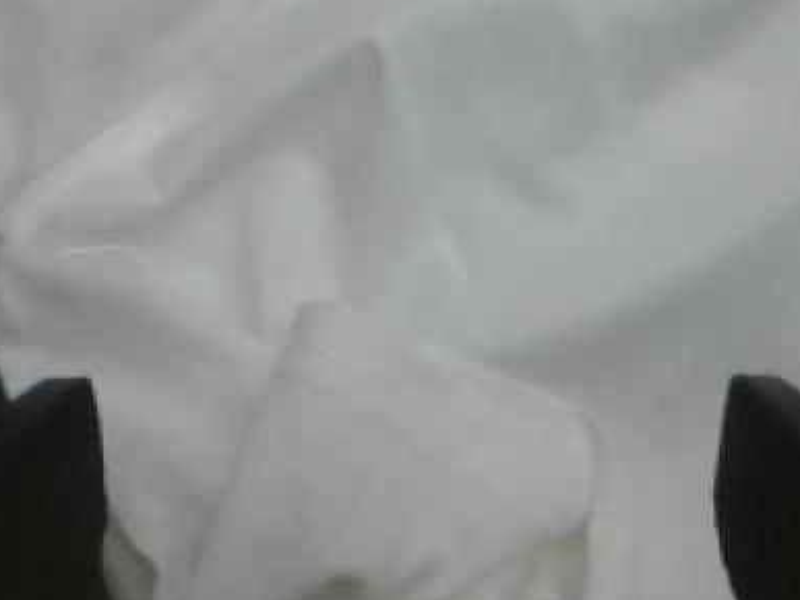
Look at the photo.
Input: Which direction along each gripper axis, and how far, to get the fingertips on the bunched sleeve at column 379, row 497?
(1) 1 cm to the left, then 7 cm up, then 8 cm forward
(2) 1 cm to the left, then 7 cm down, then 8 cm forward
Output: (2)
